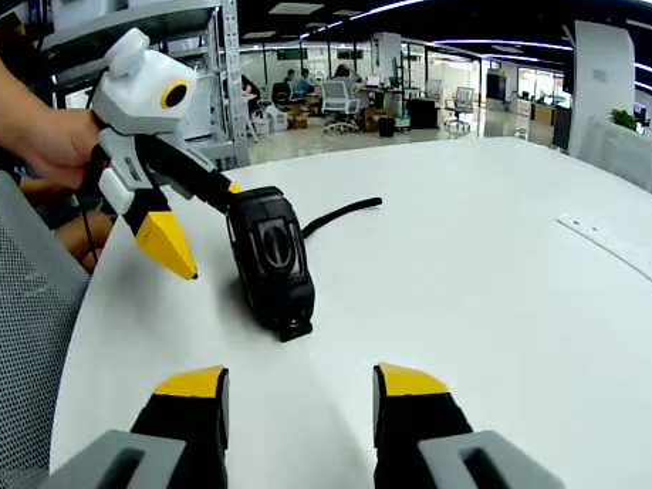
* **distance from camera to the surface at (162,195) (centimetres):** 18
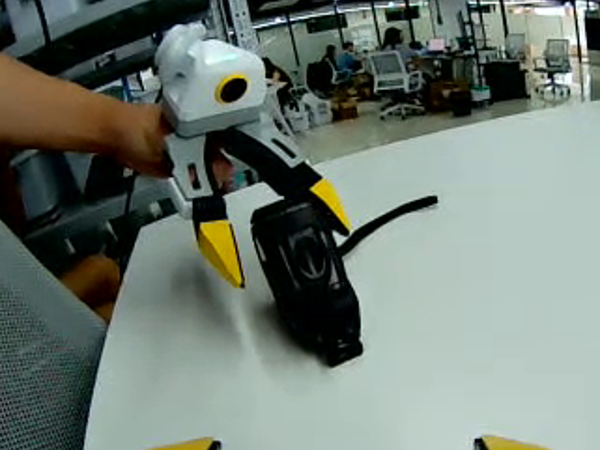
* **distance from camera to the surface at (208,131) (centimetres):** 31
